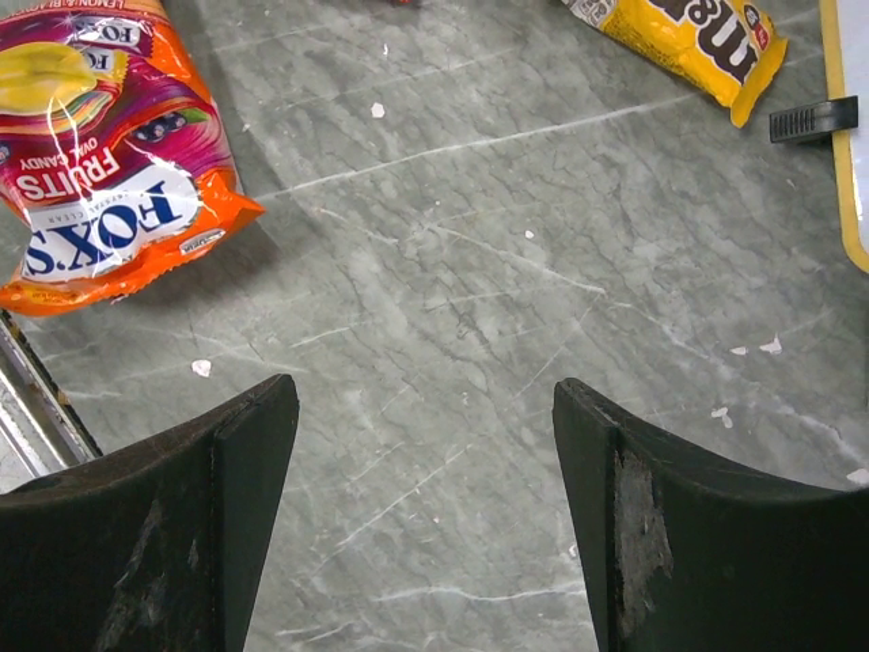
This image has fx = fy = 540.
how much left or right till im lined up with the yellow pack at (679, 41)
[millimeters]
right: 103
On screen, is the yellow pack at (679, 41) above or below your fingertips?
above
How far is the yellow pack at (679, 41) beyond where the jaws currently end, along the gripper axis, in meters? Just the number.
0.155
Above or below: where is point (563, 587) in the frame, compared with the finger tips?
below
